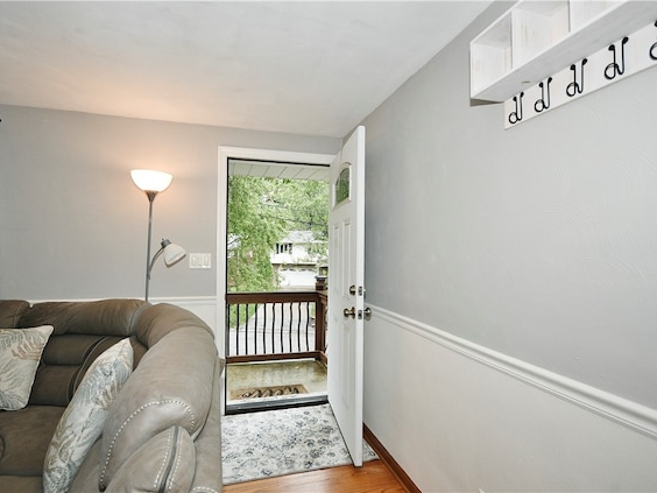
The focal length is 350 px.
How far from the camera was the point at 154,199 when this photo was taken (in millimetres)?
2713

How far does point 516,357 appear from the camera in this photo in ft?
4.21

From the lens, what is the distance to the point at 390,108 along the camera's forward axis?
2.26 meters

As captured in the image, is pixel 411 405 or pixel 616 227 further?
pixel 411 405

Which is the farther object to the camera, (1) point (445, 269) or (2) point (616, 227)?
(1) point (445, 269)

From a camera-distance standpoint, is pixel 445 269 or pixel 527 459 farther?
pixel 445 269

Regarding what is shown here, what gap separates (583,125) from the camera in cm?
105

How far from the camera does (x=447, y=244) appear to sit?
5.51 feet

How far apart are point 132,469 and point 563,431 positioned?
1.19 meters

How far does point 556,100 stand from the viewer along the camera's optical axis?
1.12m

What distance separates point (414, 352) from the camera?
1.94 metres

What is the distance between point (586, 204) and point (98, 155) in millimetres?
2979

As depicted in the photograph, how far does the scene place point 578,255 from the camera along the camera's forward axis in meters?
1.06

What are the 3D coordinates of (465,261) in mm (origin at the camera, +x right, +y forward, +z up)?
(595, 1557, -66)

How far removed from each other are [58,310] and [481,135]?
7.83 feet

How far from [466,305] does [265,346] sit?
3.36 m

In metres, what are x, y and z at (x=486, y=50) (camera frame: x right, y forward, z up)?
(0.55, 1.25, 0.68)

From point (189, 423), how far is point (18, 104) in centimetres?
281

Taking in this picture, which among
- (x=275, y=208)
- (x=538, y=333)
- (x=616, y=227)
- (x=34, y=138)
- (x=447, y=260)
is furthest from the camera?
(x=275, y=208)

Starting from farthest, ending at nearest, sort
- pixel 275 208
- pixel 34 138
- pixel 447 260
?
pixel 275 208 → pixel 34 138 → pixel 447 260

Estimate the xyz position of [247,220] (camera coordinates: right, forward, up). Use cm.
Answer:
(-127, 553, 40)

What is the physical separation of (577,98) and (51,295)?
320 centimetres

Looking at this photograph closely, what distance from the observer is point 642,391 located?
90 centimetres
